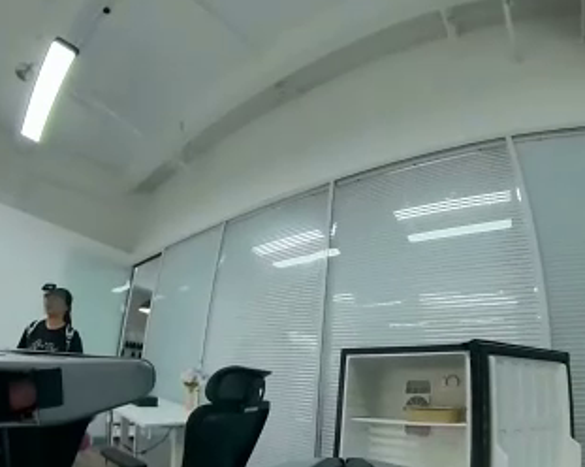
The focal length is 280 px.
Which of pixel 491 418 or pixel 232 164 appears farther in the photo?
pixel 232 164

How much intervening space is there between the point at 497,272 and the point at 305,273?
3.537ft

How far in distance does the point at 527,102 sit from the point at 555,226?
2.624 ft

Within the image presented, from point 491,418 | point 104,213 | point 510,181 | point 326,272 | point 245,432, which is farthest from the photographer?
point 104,213

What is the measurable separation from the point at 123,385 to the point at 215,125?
130.33 inches

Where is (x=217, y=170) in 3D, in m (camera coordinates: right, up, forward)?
(-0.786, 0.673, 3.133)

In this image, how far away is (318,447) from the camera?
3.928ft

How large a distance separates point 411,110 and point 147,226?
11.507 ft

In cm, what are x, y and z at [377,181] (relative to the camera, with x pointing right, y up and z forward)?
(49.7, 32.5, 172.4)

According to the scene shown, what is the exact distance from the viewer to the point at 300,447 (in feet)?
4.127

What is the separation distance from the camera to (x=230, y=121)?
3.084 meters

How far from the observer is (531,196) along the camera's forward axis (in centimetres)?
110.4

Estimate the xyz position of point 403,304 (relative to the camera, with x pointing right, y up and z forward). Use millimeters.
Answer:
(534, -323, 1282)

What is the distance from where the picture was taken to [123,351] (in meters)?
3.366

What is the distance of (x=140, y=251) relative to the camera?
3798 mm

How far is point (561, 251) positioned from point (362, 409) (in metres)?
1.080

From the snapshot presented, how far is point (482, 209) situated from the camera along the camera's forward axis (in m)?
1.239

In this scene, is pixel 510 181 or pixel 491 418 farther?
pixel 510 181

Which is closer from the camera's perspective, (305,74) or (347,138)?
(347,138)

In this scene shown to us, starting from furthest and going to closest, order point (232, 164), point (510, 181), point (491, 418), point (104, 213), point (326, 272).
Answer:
1. point (104, 213)
2. point (232, 164)
3. point (326, 272)
4. point (510, 181)
5. point (491, 418)

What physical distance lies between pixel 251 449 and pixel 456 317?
3.777ft

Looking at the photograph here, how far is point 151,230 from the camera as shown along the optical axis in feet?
12.354

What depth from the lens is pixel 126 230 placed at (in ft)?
13.106
